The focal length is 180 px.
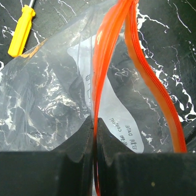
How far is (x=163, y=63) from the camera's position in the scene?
0.290 m

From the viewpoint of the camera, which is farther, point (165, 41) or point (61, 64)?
point (165, 41)

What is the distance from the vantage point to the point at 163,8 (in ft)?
0.909

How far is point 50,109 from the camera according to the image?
26.6cm

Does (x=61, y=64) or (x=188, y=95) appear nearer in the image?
(x=61, y=64)

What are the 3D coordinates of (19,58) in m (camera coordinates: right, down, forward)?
(-0.110, -0.055, 0.251)

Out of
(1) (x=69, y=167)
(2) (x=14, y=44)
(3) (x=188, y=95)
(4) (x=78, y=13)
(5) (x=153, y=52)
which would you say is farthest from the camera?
(3) (x=188, y=95)

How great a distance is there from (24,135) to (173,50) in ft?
0.879

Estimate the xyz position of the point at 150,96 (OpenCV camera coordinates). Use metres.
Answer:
(0.085, -0.002, 0.294)

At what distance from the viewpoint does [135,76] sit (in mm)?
285

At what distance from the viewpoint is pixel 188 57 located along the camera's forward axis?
0.296m

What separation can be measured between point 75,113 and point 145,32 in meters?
0.164

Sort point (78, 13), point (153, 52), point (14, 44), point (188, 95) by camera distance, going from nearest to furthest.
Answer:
point (14, 44) → point (78, 13) → point (153, 52) → point (188, 95)

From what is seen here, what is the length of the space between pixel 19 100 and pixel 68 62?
3.53 inches

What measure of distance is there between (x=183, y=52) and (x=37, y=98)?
0.241 m

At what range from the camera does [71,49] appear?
0.839 feet

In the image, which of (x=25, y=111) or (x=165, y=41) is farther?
(x=165, y=41)

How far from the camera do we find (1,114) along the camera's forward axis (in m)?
0.261

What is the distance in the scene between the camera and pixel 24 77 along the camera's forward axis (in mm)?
257

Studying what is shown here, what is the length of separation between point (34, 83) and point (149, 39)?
0.616 ft

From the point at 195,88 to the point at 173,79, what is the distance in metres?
0.045

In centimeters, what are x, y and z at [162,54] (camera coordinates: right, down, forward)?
(10.4, -7.0, 28.8)

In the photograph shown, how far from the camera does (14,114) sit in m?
0.263
